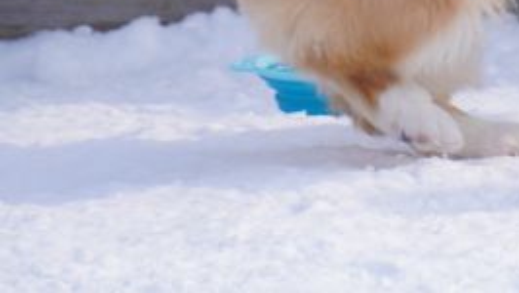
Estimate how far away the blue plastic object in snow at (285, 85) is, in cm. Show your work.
Opposite edges: (234, 66), (337, 115)
Real size: about 17.2 cm
Size in pixels = sqrt((337 - 234)^2 + (115 - 66)^2) = 114 px
Focal length: about 3890 px
Distance = focal length * real size / size in pixels = 3890 * 17.2 / 114 = 586.9 cm
